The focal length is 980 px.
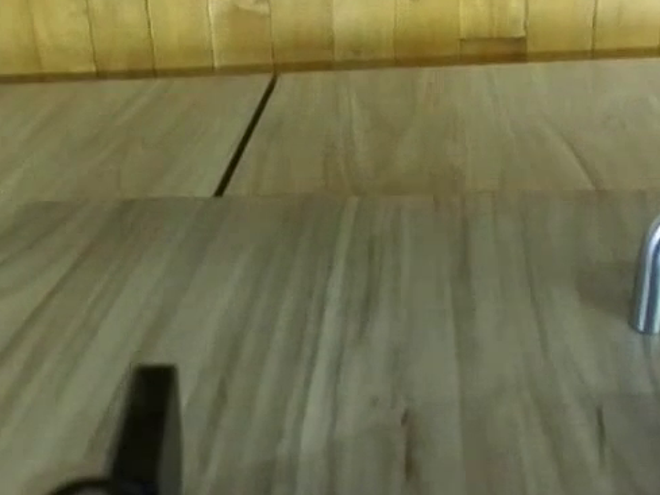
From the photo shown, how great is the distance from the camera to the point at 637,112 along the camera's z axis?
2.256 ft

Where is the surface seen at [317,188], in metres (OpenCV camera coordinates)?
(-0.008, -0.035, 0.594)

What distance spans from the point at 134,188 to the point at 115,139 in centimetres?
10.9

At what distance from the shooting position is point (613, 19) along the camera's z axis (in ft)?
2.959

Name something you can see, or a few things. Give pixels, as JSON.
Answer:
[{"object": "pulled-out wooden drawer", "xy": [332, 354]}]

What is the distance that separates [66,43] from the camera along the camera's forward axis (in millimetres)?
945

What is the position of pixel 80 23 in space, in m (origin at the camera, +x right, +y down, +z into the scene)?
(-0.240, -0.214, 0.937)

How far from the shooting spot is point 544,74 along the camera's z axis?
0.794 metres

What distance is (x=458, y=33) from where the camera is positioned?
91.5 cm

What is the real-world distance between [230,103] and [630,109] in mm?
294

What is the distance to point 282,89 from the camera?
800mm

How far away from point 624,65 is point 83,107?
0.431 metres

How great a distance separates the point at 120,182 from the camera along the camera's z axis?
0.621 metres

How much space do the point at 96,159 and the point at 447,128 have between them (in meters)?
0.240

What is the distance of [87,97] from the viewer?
81.3 centimetres
